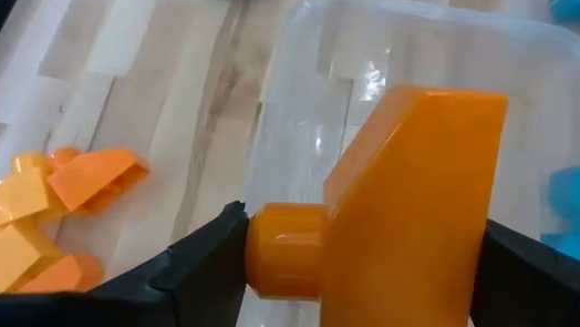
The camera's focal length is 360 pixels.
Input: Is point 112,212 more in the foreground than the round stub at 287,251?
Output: no
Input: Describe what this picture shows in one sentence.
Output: A black gripper has an orange plastic block up close above a clear plastic container on a wooden surface, with more orange and yellow pieces on the left and some blue ones at the right edge.
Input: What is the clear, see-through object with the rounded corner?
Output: It is a clear plastic container.
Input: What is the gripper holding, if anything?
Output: It is holding an orange plastic block with a round stub on its side.
